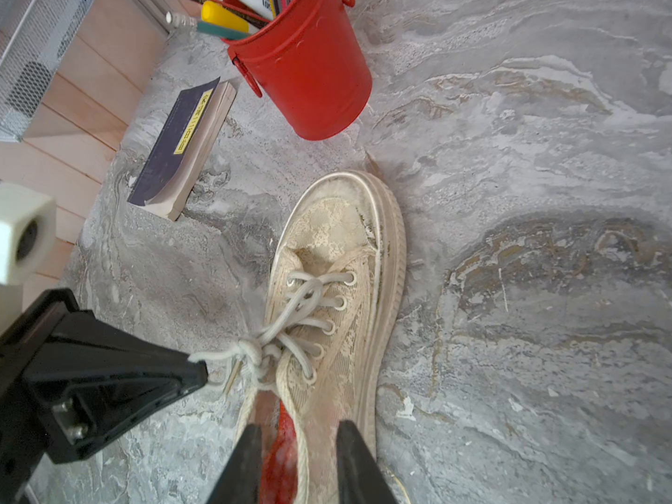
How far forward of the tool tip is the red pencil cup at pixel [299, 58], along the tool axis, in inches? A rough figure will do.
9
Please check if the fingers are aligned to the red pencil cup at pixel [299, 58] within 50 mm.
no
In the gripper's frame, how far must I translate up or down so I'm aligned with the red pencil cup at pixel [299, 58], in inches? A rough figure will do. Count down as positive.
-4
